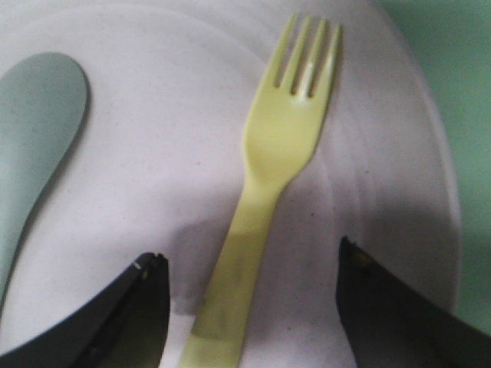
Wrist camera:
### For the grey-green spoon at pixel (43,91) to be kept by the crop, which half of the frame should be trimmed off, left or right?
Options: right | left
right

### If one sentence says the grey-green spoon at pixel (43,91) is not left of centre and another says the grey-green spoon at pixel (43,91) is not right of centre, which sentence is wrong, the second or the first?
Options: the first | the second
the first

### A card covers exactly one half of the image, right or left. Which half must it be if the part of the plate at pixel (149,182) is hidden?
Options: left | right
left

